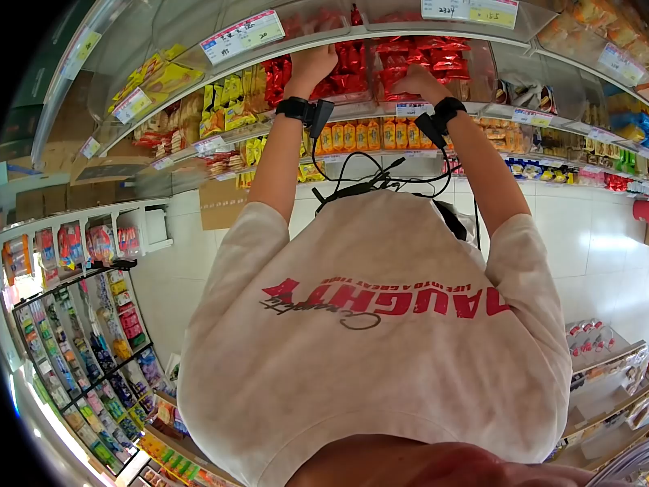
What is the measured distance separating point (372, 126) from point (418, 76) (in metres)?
0.400

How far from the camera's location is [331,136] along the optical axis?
30.05 inches

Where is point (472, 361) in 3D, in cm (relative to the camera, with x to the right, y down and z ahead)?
(12.5, 10.4, 17.0)

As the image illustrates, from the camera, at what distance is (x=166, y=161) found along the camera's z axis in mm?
658

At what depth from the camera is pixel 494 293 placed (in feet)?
0.726

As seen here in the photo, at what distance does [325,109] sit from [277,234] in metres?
0.226

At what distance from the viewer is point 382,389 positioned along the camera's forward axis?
0.160 m

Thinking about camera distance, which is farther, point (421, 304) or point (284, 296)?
point (284, 296)

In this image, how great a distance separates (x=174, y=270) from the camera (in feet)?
6.296

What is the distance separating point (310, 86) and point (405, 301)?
1.180 feet

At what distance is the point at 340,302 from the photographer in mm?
253

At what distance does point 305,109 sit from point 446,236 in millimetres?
306

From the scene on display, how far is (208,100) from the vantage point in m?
0.583

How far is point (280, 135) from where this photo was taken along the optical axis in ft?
1.176

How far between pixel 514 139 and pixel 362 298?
2.521 feet

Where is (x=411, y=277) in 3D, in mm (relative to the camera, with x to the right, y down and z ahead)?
(104, 41, 286)

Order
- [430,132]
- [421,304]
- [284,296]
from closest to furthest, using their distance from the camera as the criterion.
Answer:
1. [421,304]
2. [284,296]
3. [430,132]

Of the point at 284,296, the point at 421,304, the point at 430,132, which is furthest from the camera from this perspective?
the point at 430,132

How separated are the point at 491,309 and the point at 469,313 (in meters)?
0.025

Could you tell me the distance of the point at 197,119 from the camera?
600 millimetres

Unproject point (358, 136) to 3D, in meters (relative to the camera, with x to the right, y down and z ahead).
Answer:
(0.099, -0.344, 0.743)

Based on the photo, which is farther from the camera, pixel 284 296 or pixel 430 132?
pixel 430 132
